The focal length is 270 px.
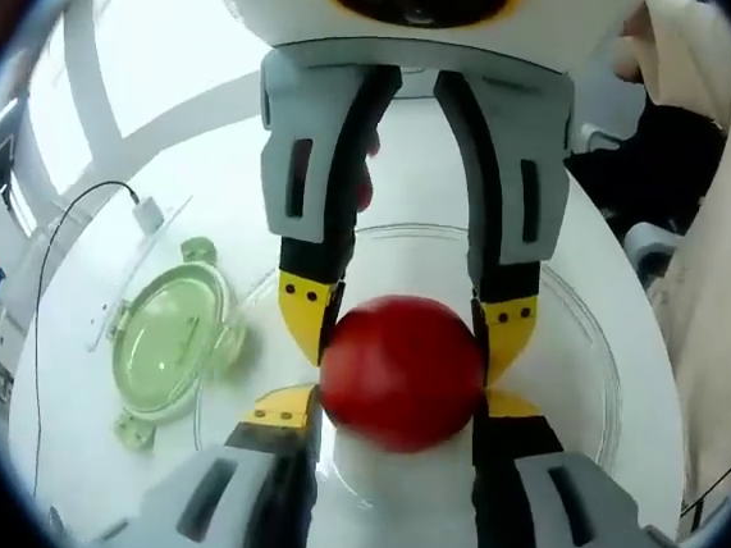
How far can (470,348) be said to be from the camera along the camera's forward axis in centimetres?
9.8

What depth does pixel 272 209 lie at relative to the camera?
0.093 metres

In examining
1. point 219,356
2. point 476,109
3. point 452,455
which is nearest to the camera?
point 476,109

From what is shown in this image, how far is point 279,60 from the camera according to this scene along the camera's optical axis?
61 millimetres

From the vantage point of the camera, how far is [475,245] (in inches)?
3.65

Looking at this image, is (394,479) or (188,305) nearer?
(394,479)

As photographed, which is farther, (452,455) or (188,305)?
(188,305)

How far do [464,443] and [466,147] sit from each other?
0.139 m

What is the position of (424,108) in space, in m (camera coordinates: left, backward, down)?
(-0.118, -0.485, -0.351)

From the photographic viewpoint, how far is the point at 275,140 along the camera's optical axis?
0.263 feet

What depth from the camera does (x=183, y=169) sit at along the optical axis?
500mm

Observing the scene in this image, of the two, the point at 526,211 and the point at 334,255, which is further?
the point at 334,255

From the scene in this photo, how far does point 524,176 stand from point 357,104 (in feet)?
0.186

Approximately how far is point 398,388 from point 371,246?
0.150 meters

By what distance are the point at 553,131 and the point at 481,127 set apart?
0.024m

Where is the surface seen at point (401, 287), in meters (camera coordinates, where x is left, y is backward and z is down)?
(-0.025, -0.191, 0.009)

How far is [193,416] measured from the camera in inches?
5.62

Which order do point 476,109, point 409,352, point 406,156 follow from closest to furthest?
point 476,109
point 409,352
point 406,156

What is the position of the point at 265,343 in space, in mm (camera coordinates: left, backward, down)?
(70, -176, 48)

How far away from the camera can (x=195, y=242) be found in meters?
0.242

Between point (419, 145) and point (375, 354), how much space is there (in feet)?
1.108

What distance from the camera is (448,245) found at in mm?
211

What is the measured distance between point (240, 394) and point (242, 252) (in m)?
0.141
